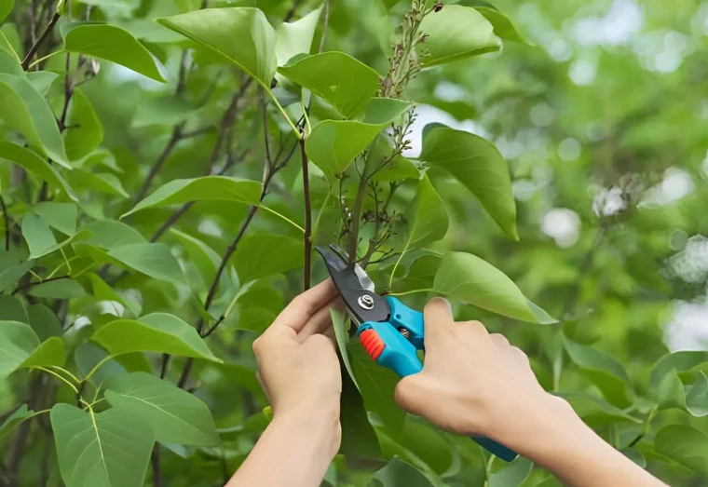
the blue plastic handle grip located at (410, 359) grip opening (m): 0.026
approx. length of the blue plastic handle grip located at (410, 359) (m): 0.137
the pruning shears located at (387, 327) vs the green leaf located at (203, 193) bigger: pruning shears
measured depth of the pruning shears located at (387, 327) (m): 0.755
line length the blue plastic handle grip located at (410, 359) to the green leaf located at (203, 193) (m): 0.186
